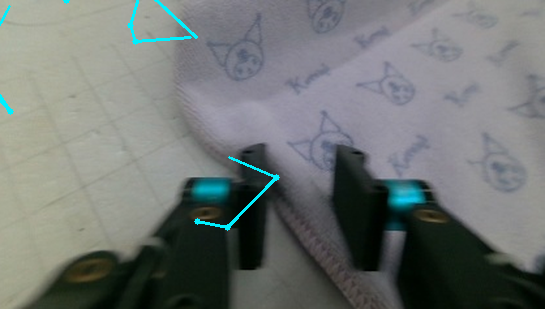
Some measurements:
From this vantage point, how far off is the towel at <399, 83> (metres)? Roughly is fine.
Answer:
0.15
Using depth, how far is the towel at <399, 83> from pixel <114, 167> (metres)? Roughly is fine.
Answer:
0.14
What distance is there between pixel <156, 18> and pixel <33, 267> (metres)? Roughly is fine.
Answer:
0.14
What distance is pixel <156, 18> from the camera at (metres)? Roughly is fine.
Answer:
0.16
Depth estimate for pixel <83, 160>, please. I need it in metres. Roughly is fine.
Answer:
0.11
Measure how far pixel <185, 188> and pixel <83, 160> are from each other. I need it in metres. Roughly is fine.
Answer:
0.06
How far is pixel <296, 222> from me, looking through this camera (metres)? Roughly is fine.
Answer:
0.09
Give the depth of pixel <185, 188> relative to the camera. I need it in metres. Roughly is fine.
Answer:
0.08
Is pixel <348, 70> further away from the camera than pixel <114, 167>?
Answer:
yes
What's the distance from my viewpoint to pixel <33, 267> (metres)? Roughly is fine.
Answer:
0.09
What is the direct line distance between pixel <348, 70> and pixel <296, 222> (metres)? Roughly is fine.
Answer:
0.10
